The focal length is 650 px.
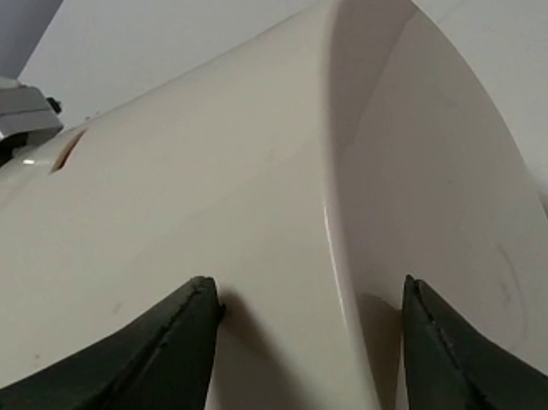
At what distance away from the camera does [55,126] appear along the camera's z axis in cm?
31.3

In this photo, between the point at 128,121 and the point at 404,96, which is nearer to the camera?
the point at 404,96

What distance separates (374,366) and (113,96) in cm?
60.5

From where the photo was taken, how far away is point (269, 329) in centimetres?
13.6

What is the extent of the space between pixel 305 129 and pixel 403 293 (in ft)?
0.141

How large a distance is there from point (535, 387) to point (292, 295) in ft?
0.199

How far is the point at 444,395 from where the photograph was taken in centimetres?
9.4

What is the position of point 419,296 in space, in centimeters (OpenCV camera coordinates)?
(3.0, 1.9, 13.0)

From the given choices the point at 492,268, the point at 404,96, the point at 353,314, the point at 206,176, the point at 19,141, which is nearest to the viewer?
the point at 353,314

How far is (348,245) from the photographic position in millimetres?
132

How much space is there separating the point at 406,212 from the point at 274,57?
0.053 meters

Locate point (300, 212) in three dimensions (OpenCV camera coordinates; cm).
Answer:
(0.6, 0.2, 13.8)

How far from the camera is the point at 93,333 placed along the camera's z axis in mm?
169

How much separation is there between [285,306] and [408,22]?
0.113m

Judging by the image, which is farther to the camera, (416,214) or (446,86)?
(446,86)

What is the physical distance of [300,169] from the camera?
0.142 meters

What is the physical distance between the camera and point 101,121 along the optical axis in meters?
0.218

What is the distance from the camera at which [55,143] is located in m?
0.235

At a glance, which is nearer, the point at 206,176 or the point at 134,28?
the point at 206,176

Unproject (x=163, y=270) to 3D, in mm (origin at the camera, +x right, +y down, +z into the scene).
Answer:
(-26, 16, 158)

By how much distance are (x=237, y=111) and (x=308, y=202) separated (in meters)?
0.039

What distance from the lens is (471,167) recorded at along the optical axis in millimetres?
210

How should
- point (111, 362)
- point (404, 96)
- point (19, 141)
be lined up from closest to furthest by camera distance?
point (111, 362), point (404, 96), point (19, 141)
